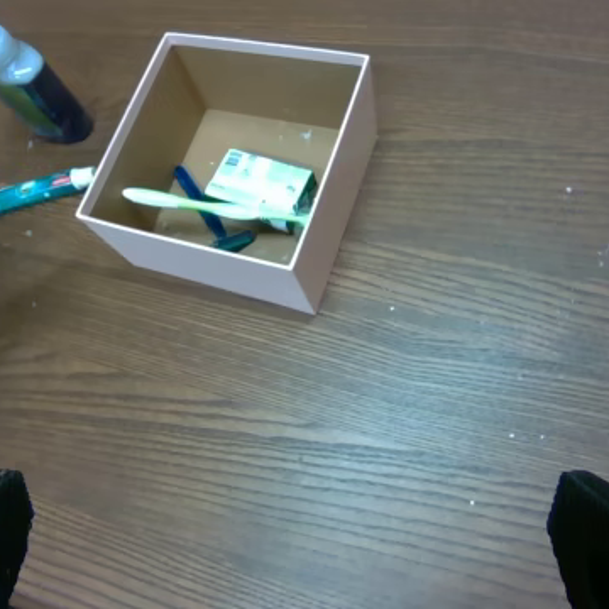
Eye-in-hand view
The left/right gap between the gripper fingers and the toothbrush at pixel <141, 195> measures 123 millimeters left.
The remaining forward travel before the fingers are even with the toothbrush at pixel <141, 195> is 394 millimeters.
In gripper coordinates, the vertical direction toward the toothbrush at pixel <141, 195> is down.
